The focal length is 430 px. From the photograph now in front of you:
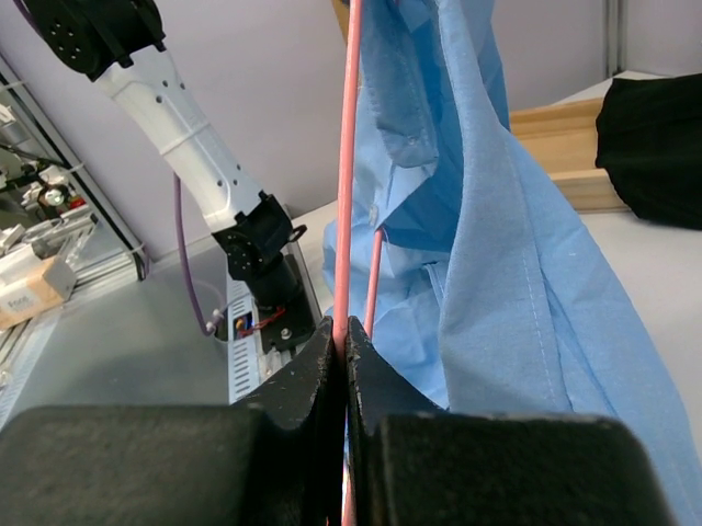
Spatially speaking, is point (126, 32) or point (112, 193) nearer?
point (126, 32)

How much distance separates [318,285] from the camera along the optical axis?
60.9 cm

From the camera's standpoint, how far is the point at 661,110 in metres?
0.595

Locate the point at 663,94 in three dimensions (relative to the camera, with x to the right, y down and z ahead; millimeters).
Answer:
(444, -245, 605)

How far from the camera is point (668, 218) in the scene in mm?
466

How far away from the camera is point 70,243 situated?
108.6cm

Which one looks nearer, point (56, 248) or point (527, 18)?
point (527, 18)

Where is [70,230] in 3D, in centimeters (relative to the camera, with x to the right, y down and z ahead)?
(-75.3, -9.7, 114.3)

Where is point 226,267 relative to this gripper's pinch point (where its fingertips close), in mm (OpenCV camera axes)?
(-208, -18, 583)

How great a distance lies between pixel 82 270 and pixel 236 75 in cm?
56.5

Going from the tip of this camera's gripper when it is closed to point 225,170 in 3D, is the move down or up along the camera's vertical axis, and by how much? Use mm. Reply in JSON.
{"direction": "up", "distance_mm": 127}

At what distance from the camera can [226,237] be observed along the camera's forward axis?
1.645 ft

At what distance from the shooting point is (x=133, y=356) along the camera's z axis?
2.034 ft

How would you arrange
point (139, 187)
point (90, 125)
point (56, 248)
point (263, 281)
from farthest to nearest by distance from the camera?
point (56, 248), point (139, 187), point (90, 125), point (263, 281)

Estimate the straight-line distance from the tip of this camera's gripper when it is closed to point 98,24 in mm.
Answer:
397

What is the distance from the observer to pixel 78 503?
0.030 metres

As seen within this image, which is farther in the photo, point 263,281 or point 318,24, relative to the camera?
point 318,24

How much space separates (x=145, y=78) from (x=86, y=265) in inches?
26.95

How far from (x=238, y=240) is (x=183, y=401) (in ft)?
0.671

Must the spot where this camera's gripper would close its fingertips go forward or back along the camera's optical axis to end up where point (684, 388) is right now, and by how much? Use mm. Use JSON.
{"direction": "forward", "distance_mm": 186}

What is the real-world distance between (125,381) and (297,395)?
59.3cm

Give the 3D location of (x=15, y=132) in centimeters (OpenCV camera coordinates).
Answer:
(-52.5, -21.1, 66.5)

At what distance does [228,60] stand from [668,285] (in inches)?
27.02

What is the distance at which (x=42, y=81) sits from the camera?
0.650m

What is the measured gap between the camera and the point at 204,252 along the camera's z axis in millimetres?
809

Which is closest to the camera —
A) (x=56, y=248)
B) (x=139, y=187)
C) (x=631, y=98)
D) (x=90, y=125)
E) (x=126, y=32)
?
(x=126, y=32)

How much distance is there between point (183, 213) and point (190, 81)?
235 millimetres
